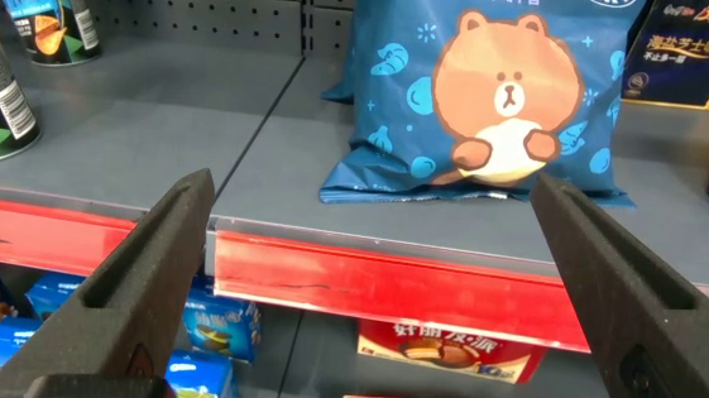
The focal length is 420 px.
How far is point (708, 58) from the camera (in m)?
0.356
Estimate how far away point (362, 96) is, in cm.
23.2
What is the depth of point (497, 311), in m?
0.227
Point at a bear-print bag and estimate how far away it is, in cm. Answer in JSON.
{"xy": [483, 70], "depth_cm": 20.9}
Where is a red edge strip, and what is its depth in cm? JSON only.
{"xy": [377, 286], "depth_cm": 23.1}
